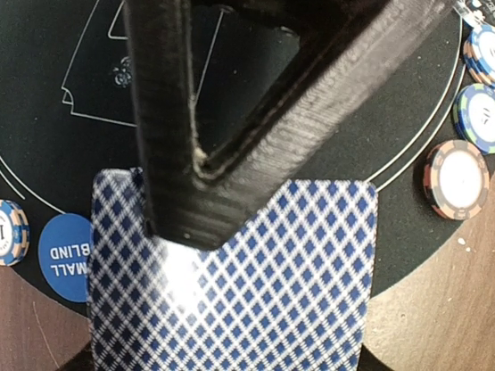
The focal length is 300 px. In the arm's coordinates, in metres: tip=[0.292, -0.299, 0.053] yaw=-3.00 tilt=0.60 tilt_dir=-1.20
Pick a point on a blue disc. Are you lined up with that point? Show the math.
Blue disc: at (64, 250)
Spot straight below the gripper: (225, 321)
Gap right in the image ~ -0.093 m
Gap up in the image ~ 0.015 m
Image right, in the arm's axes = (cos(yaw), sin(yaw)) = (cos(-3.00), sin(-3.00)) = (-0.990, -0.141)
Image up, in the arm's axes = (-sin(yaw), cos(yaw)) = (0.141, -0.990)
Move = gap right * image right + gap up * image up = -0.093 * (-0.990, -0.141) + 0.015 * (0.141, -0.990) = (0.094, -0.002) m
Target = tip + move = (0.292, -0.299) + (0.094, -0.002) = (0.386, -0.301) m
Distance to move = sqrt(0.094**2 + (-0.002)**2) = 0.094 m
Lined up (within 0.02 m)? 0.094 >= 0.02, so no
